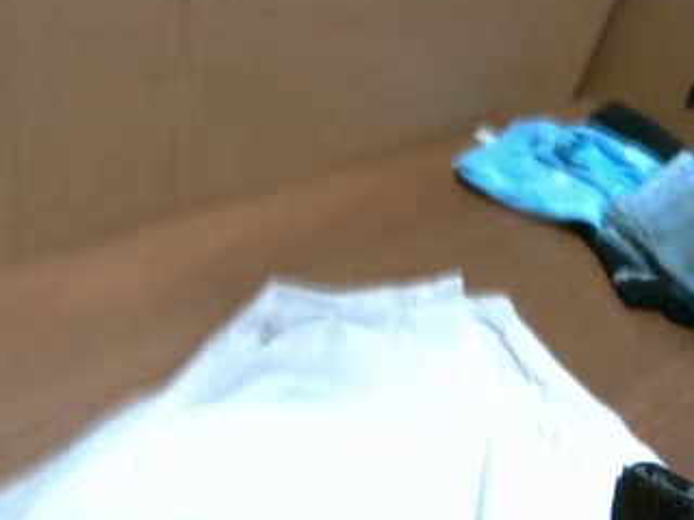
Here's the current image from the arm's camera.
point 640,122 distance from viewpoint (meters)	0.924
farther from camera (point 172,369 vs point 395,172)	point 395,172
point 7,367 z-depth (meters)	0.497
